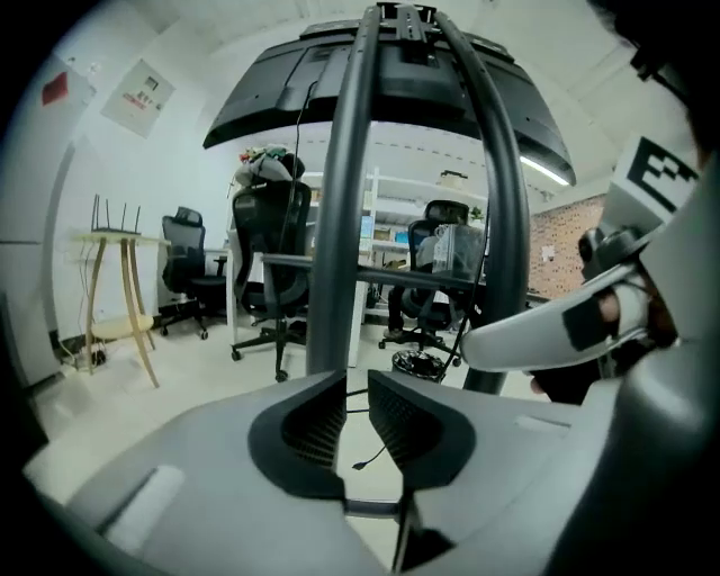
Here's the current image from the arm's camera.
more remote of the screen stand at pixel (344, 203) and point (432, 374) ... Point (432, 374).
farther of point (255, 227) and point (370, 232) ... Point (370, 232).
depth reading for point (302, 271) ... 33.8 in.
